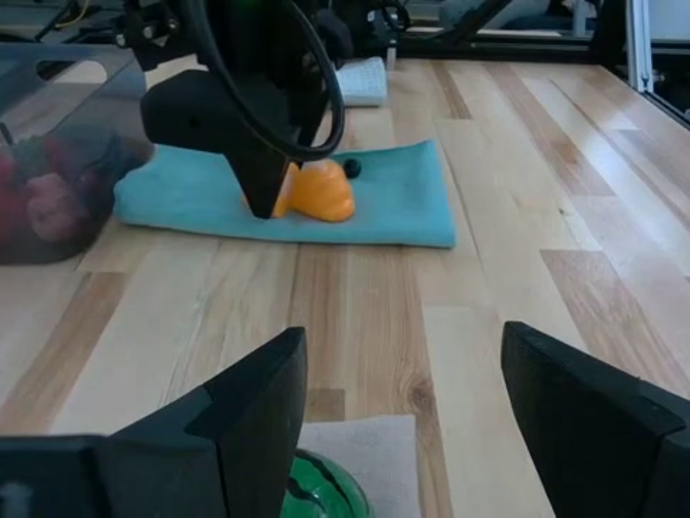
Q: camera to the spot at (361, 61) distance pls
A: 23.1 in
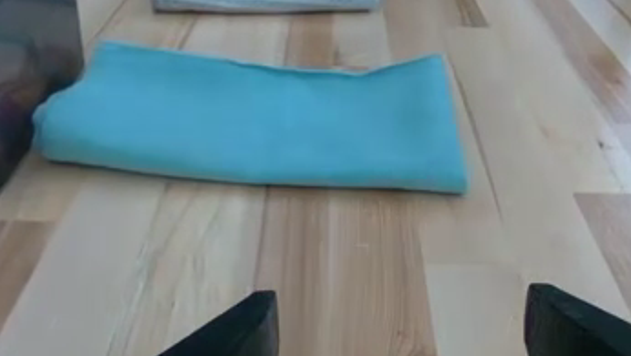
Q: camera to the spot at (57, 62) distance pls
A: 15.0 in
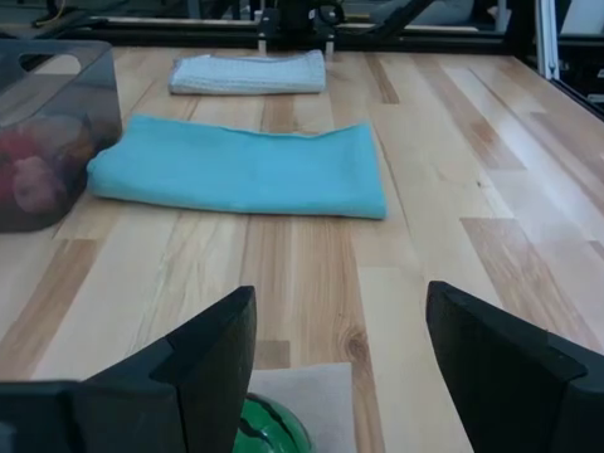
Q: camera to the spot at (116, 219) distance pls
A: 12.2 in
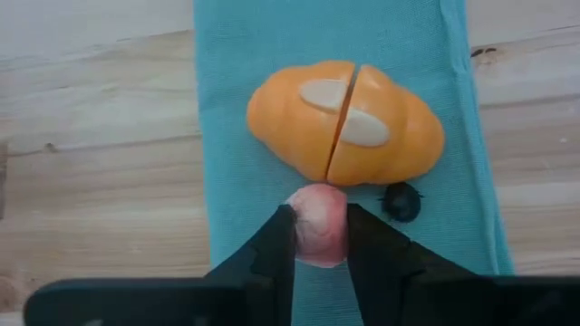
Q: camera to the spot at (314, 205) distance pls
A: 3.8 in
